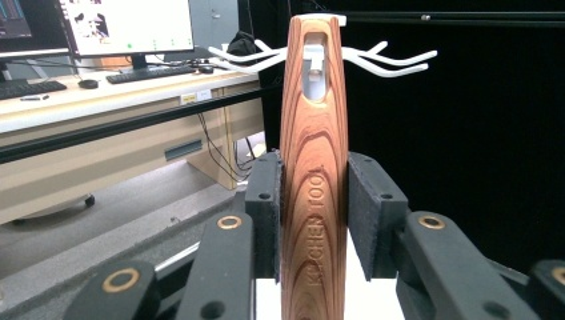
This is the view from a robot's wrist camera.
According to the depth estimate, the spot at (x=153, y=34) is 5.3 feet from the camera.
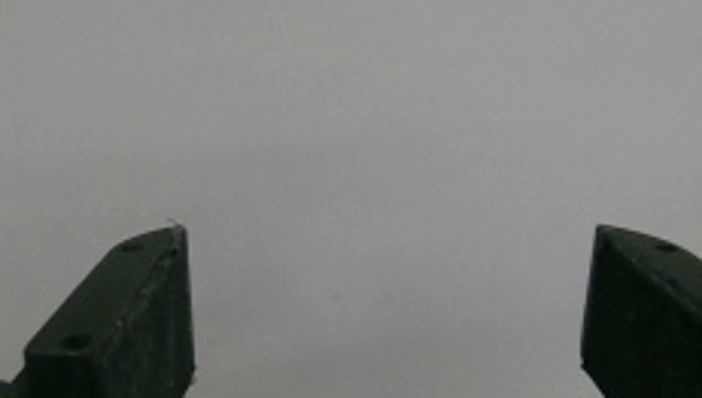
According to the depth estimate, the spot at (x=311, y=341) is 0.5 feet from the camera.
